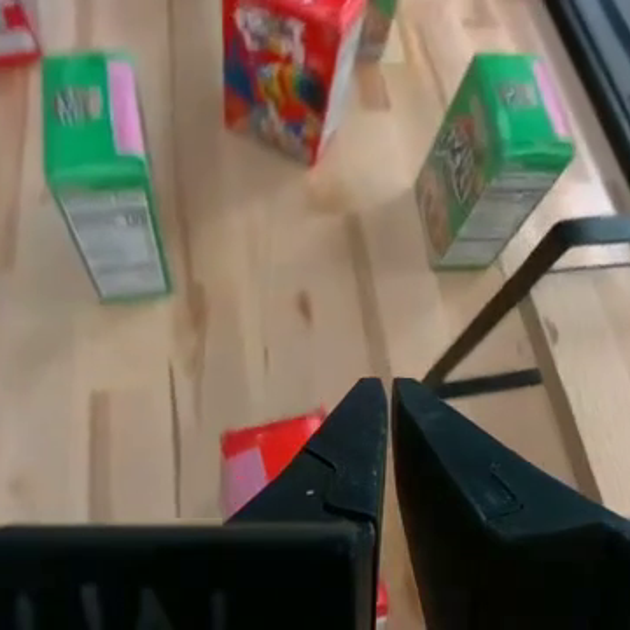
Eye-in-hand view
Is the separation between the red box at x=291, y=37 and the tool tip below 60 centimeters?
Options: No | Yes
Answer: Yes
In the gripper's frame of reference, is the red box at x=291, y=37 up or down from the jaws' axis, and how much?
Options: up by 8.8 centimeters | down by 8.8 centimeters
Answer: up by 8.8 centimeters
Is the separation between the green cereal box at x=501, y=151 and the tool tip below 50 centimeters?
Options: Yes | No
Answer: Yes
